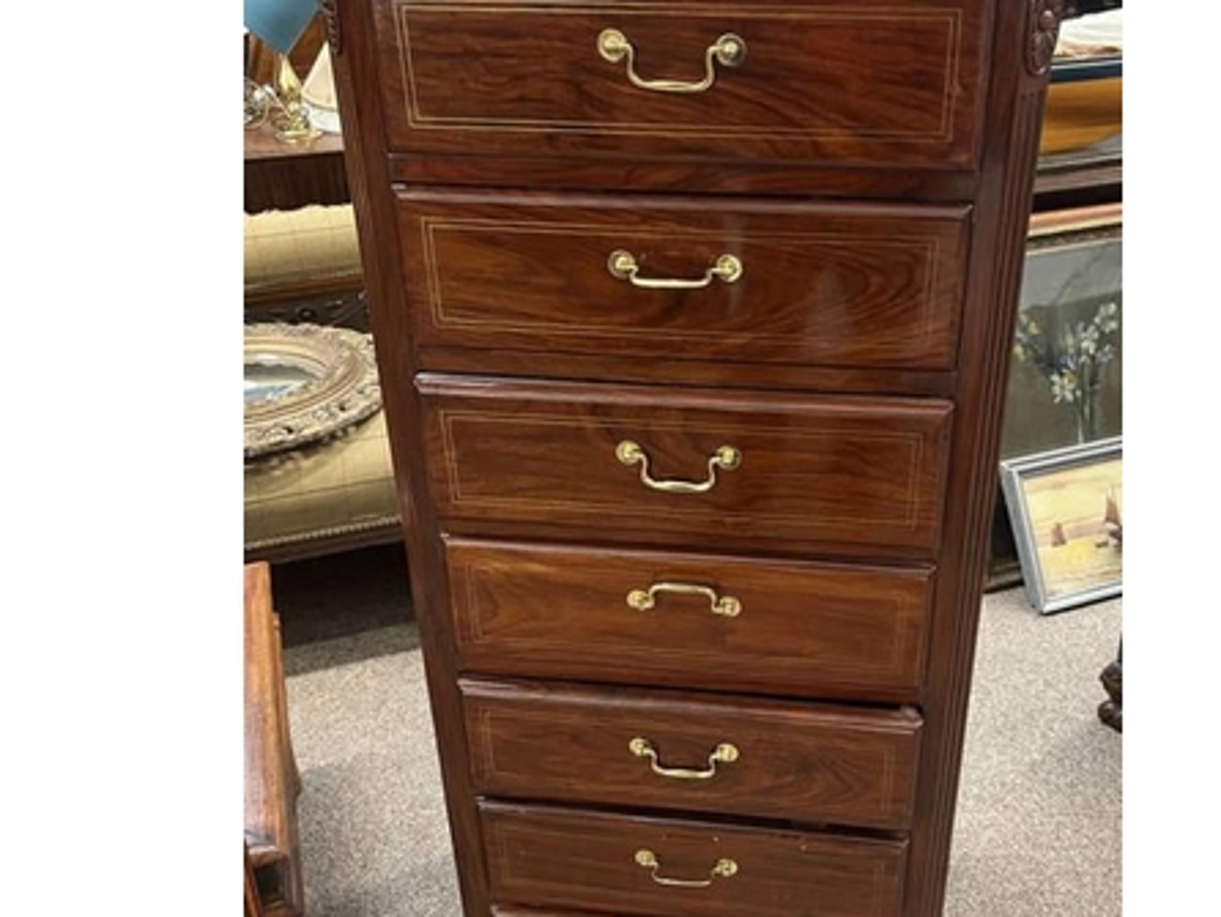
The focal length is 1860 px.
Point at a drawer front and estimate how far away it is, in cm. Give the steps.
Pixel: (688, 67)
Opposite edges: (381, 61), (984, 72)
Apparent span = sqrt((984 - 381)^2 + (72 - 61)^2) = 603 px
Real span ≈ 50.5 cm
Distance from the camera = focal length * real span / apparent span = 1860 * 50.5 / 603 = 155.8 cm
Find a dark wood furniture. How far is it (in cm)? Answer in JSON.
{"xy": [696, 406], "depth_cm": 169.7}
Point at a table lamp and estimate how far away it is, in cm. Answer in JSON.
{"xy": [280, 28], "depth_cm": 304.3}
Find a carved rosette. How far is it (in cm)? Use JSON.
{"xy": [1044, 17], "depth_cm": 152.6}
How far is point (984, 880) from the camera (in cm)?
242.8
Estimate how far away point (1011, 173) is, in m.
1.574
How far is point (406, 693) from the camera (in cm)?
286.0
